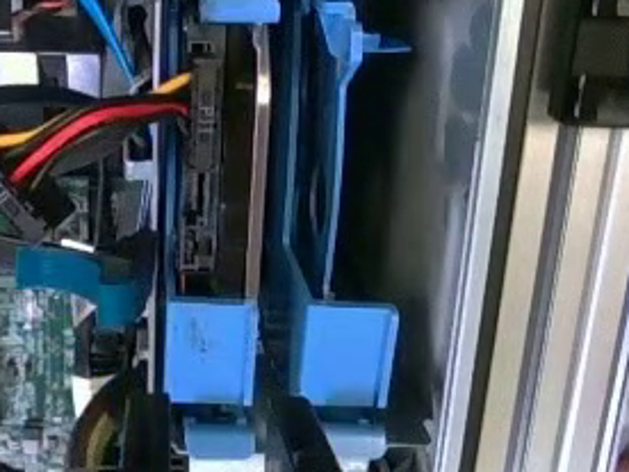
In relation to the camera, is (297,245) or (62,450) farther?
(62,450)

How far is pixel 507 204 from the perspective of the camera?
20.0cm

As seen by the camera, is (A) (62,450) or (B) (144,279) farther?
(A) (62,450)

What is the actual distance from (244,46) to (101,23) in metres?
0.055

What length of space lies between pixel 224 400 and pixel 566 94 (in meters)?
0.207

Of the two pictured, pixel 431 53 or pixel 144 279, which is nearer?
pixel 144 279

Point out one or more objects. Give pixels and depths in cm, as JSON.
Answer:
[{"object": "disk", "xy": [222, 176], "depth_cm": 20.4}]

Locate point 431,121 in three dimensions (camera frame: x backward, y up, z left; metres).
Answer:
(-0.238, 0.030, -0.029)

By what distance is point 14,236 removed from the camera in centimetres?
16.6

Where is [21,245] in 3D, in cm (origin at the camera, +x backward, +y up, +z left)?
(-16.0, -0.2, 5.4)

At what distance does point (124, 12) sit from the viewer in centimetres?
23.7

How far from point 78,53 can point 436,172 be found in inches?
3.93

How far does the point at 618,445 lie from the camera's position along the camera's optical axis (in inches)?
17.64

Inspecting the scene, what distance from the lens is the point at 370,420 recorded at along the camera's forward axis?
0.754 ft

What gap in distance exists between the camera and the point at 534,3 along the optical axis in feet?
0.603

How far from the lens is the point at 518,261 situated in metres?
0.404

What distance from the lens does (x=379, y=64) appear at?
0.824 feet
